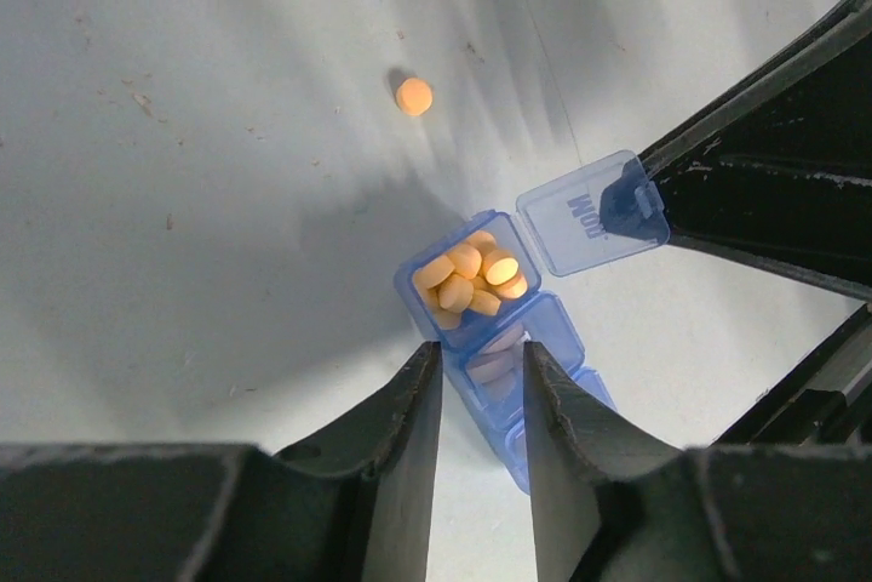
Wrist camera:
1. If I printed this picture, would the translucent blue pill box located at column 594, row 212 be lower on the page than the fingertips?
no
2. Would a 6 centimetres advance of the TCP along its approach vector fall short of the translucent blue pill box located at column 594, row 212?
no
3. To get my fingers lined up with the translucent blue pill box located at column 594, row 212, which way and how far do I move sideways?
3.1 centimetres to the right
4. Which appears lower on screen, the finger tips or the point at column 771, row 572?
the point at column 771, row 572
